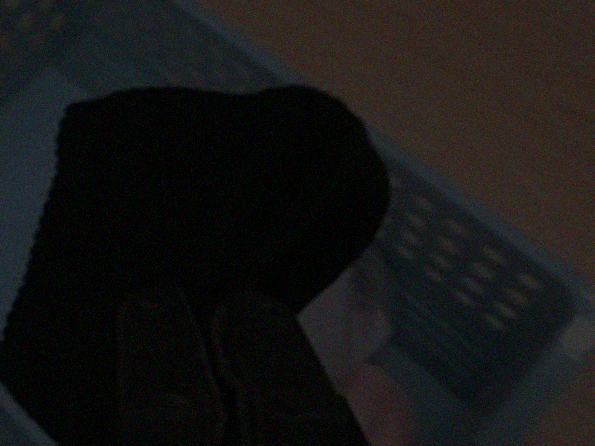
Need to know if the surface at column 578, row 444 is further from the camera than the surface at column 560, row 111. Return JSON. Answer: {"result": false}
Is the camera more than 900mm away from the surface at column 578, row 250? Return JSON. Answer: {"result": false}
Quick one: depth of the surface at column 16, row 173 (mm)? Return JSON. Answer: {"result_mm": 387}
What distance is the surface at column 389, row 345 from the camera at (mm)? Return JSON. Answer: {"result_mm": 352}
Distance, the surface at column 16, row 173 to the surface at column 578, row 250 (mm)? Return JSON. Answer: {"result_mm": 262}
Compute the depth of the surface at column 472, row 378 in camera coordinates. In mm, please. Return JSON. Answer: {"result_mm": 345}
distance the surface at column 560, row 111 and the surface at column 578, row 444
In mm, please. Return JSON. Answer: {"result_mm": 150}
